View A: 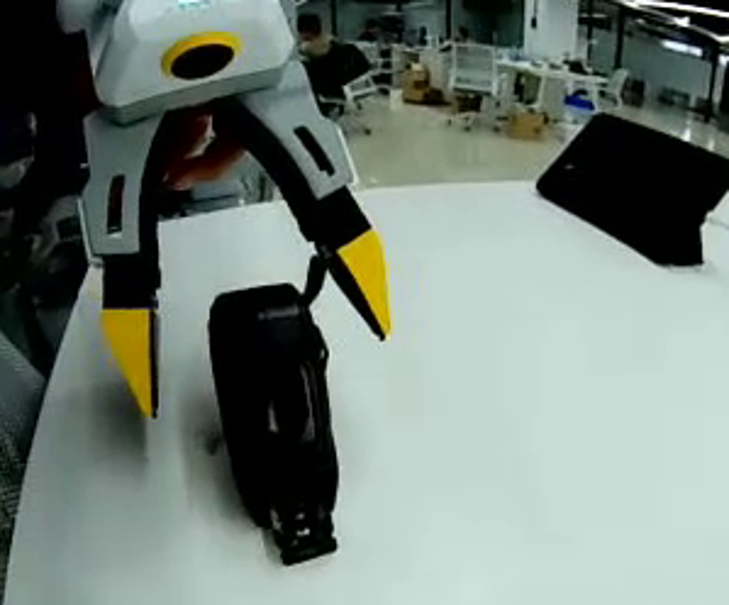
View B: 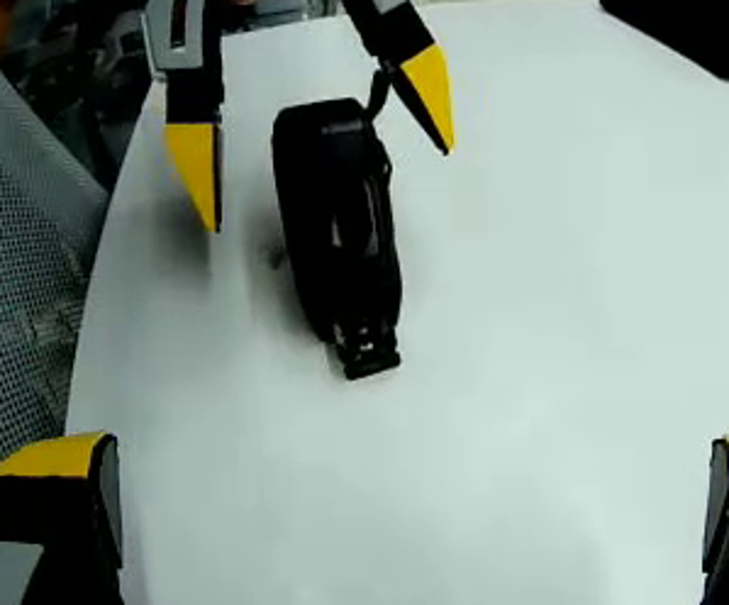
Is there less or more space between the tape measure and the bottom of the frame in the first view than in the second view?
less
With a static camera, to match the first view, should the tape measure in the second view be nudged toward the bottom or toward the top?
toward the bottom
